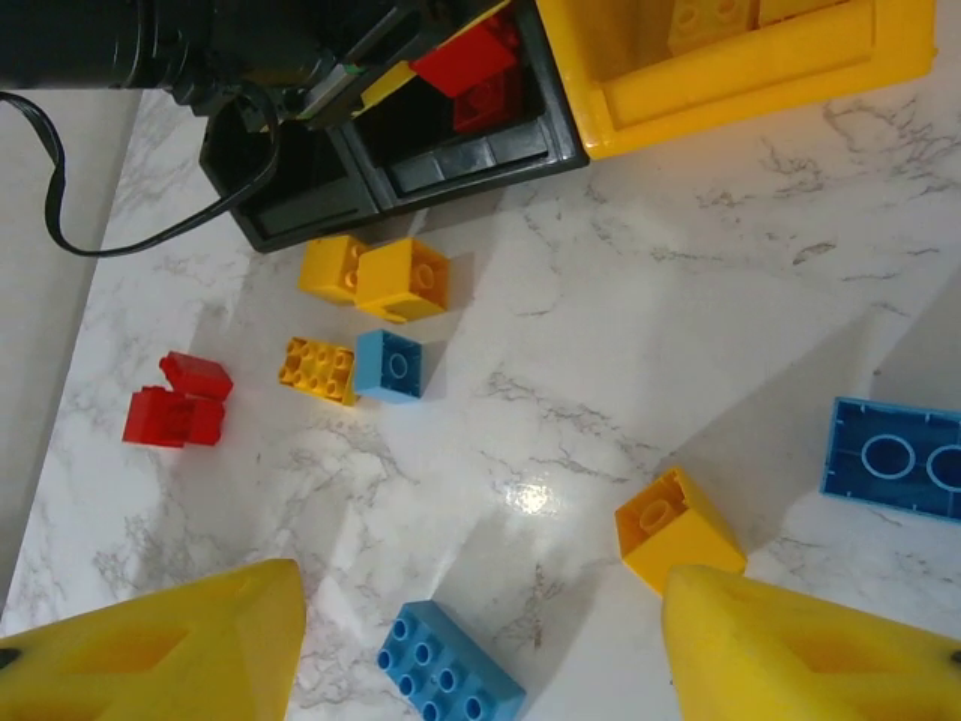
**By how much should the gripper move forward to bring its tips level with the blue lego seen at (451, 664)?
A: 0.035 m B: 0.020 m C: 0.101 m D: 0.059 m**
C

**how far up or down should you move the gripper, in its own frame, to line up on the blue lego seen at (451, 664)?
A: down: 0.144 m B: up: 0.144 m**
A

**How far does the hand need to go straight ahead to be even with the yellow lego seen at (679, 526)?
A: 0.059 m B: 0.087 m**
B

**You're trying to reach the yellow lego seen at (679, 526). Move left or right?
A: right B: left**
A

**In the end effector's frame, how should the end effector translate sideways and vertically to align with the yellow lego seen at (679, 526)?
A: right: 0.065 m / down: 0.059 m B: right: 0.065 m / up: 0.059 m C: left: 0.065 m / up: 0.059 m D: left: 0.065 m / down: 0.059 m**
A

